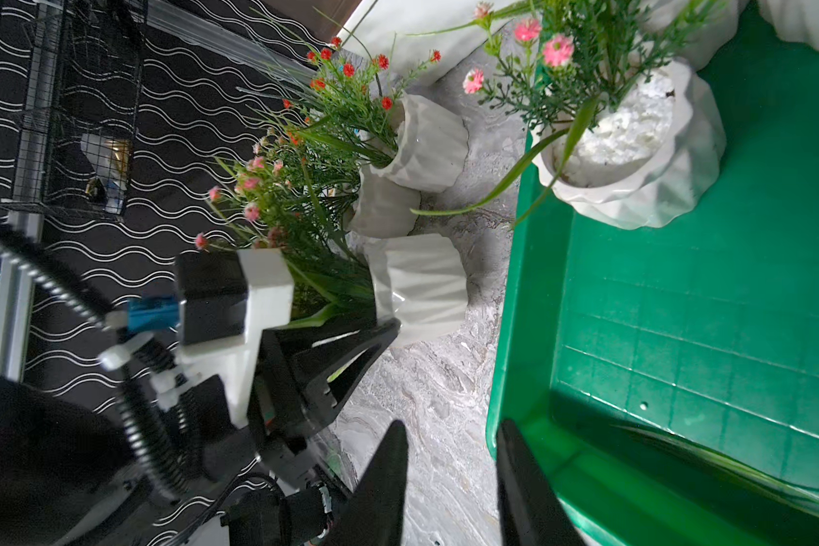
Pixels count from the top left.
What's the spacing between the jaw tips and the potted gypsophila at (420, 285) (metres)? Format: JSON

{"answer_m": 0.179}

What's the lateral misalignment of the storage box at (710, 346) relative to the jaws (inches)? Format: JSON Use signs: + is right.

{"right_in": 6.0}

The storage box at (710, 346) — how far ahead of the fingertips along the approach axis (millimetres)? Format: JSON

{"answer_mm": 92}

